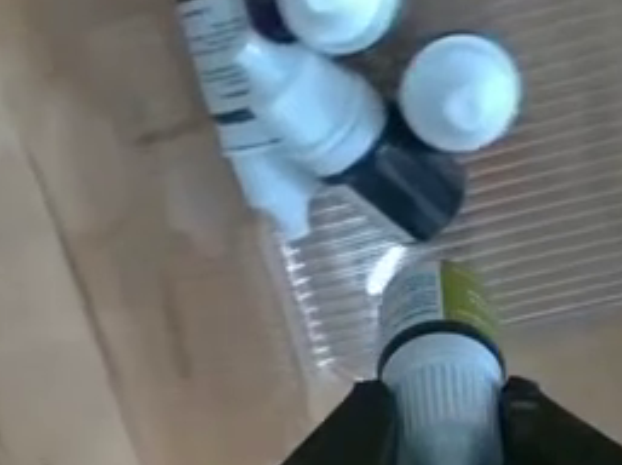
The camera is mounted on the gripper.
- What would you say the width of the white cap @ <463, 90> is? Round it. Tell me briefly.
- The white cap @ <463, 90> is approximately 0.02 metres in width.
